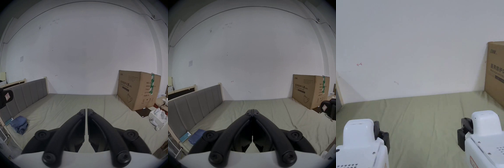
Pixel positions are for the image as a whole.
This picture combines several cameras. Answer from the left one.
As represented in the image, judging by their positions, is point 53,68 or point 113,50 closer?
point 113,50

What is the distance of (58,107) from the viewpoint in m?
0.744

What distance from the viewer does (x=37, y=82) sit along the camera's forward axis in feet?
3.014

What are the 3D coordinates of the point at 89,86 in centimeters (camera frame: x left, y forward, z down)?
(-11.2, 118.1, 4.7)

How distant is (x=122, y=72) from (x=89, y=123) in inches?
44.09

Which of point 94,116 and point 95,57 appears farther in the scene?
point 95,57

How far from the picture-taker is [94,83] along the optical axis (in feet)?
3.802

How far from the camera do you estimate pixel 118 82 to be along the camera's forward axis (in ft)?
3.654

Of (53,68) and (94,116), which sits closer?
(94,116)

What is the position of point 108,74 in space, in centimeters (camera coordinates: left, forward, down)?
(-46.4, 110.4, -17.1)

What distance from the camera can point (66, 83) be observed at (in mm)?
1210

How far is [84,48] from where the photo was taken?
1037mm

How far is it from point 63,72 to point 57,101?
555mm

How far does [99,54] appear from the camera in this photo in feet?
3.404

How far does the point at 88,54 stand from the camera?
105.6 centimetres

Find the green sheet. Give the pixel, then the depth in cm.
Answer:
(60, 108), 73.7 cm

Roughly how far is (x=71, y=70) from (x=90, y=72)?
35.7 centimetres

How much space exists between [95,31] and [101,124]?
1.407 metres
